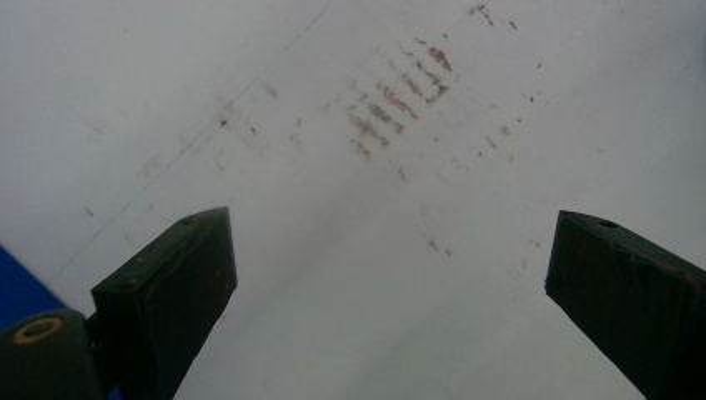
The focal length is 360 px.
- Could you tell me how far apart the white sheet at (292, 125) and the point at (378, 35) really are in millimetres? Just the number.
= 71
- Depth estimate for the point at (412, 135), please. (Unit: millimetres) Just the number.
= 212
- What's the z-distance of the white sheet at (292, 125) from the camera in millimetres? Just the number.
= 206
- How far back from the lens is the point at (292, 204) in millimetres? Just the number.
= 211
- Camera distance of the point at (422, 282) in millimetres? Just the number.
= 223
